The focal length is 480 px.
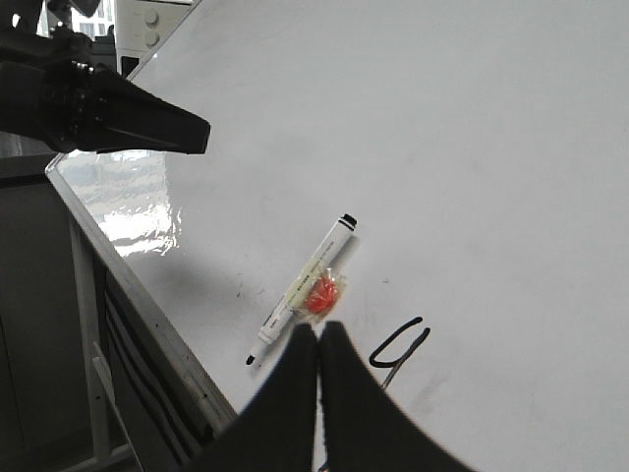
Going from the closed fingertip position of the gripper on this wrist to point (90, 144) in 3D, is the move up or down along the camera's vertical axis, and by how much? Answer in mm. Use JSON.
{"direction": "up", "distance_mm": 82}

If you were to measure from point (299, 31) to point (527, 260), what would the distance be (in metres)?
0.451

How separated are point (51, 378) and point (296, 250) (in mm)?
958

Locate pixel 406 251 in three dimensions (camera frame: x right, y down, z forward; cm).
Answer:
(6.6, 1.9, 35.9)

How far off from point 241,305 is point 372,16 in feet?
1.171

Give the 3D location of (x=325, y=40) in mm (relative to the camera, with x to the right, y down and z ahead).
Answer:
(9, -221, 579)

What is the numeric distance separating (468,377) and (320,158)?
254 millimetres

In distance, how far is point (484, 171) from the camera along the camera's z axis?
35.8 centimetres

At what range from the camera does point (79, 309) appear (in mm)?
1033

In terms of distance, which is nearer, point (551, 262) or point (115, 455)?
point (551, 262)

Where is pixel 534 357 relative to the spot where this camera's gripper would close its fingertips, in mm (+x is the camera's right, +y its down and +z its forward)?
(122, 43, 158)

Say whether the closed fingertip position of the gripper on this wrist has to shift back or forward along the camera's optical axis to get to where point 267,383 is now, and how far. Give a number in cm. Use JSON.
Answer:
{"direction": "back", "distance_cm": 3.3}

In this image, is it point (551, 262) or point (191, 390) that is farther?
point (191, 390)

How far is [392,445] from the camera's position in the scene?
6.5 cm

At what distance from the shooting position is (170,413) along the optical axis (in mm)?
585

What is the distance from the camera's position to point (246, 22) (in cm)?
73.4

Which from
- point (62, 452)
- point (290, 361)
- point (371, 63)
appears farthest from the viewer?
point (62, 452)

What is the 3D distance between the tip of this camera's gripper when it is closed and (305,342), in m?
0.021

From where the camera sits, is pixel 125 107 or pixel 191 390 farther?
pixel 191 390

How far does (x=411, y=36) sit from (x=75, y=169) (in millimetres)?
586

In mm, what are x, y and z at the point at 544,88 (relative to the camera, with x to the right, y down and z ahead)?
(171, -104, 367)

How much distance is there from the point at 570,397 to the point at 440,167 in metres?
0.189

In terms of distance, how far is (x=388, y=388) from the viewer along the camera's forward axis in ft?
1.027

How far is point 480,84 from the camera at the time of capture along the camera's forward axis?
405 millimetres

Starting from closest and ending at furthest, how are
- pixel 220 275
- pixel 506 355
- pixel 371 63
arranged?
pixel 506 355 < pixel 220 275 < pixel 371 63

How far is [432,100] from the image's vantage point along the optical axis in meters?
0.426

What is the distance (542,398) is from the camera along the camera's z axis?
10.37 inches
